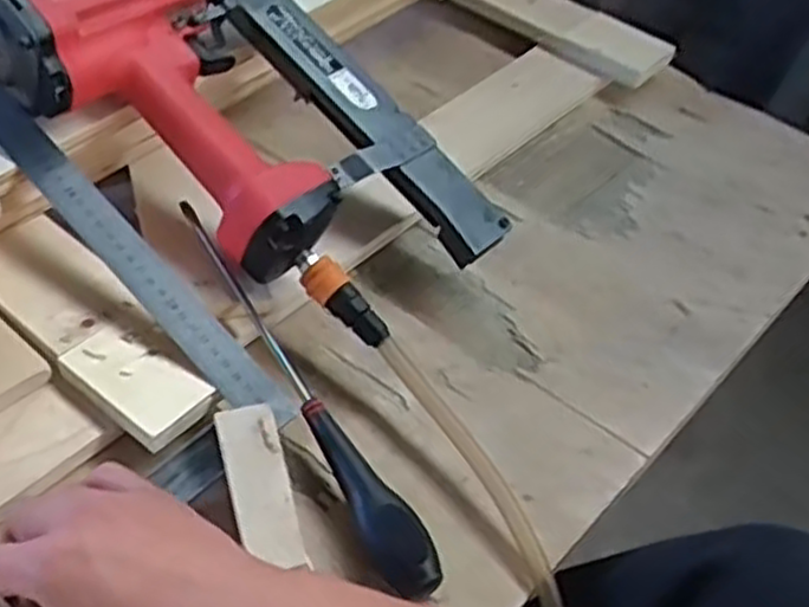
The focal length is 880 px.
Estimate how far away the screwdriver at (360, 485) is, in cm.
53.7
